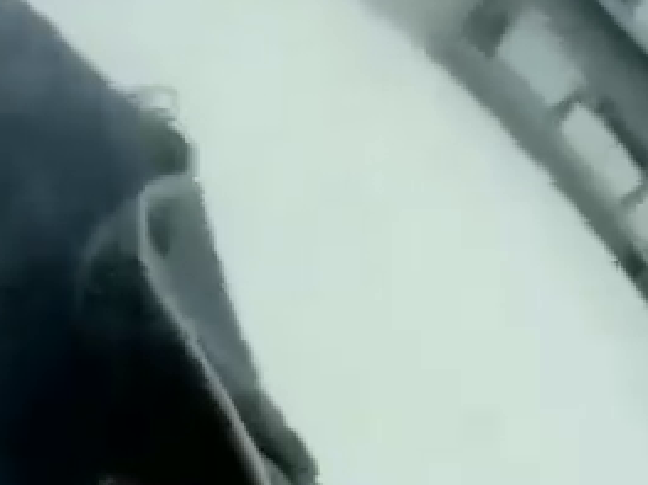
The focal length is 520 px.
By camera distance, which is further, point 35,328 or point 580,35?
point 580,35

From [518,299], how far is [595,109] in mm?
2313

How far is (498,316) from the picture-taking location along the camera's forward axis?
0.45m

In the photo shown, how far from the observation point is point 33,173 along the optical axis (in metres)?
0.22

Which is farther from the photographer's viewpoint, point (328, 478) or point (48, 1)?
point (48, 1)

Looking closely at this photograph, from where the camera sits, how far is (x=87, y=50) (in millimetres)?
323

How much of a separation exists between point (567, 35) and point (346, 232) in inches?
96.58

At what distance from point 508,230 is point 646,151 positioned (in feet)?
7.48

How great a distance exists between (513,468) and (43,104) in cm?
38.7

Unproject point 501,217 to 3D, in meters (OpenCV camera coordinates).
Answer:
(0.218, -0.032, 0.618)

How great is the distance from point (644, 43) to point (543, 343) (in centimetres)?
173.0

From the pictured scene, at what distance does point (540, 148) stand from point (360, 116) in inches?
90.02

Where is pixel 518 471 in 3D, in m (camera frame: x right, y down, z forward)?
(0.145, 0.161, 0.335)

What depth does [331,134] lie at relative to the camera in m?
0.46

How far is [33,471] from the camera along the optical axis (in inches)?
5.74

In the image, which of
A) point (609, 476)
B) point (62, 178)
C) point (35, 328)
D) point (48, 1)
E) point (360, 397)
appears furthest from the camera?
point (609, 476)

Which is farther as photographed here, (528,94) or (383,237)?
(528,94)

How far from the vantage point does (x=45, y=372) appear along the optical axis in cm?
17.1

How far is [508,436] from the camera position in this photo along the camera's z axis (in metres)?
0.35

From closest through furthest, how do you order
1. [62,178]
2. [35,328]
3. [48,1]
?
[35,328]
[62,178]
[48,1]

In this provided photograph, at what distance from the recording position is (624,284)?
35.74 inches

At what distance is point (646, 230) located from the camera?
2.16 m

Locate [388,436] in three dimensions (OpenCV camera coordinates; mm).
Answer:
(37, 107, 275)
